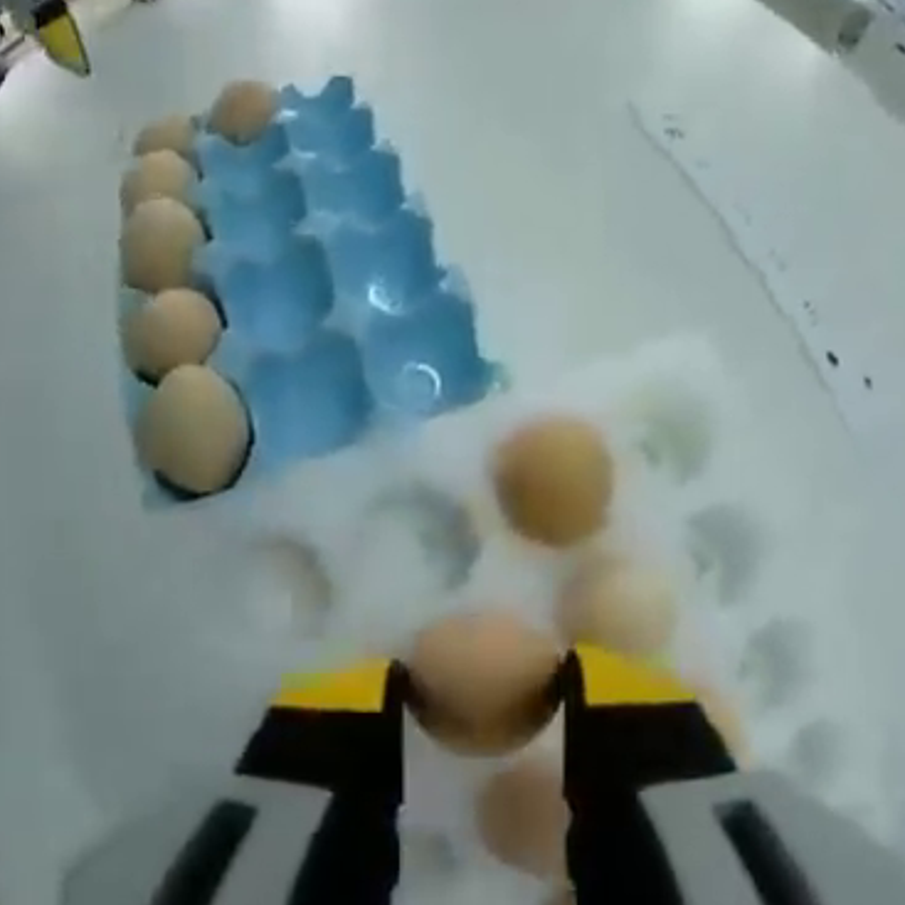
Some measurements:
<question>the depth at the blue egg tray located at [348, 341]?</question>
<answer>187 millimeters</answer>
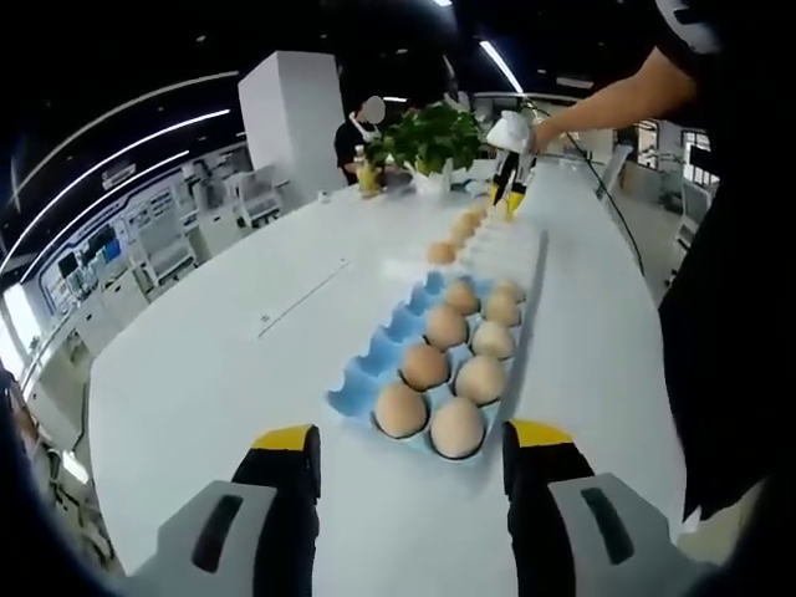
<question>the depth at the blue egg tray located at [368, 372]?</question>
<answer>245 millimeters</answer>
